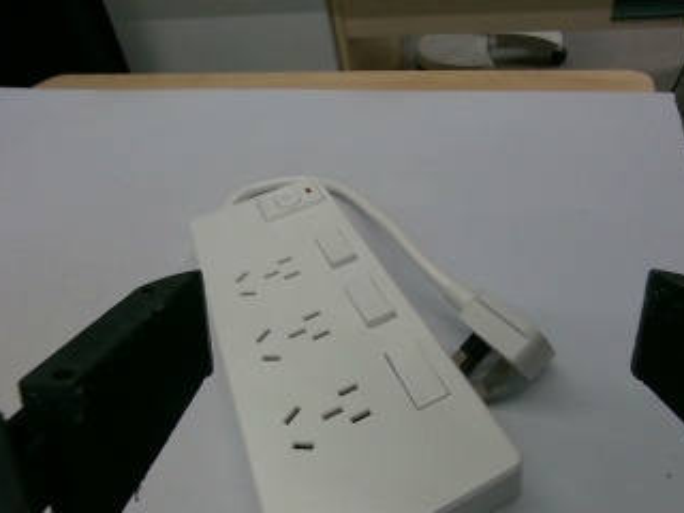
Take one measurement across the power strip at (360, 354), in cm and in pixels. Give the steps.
Physical size ≈ 8.4 cm
Edges: (231, 391), (431, 335)
Size in pixels = sqrt((431 - 231)^2 + (391 - 335)^2) = 208 px
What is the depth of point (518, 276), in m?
0.247
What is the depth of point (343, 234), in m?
0.253
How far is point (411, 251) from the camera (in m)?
0.239
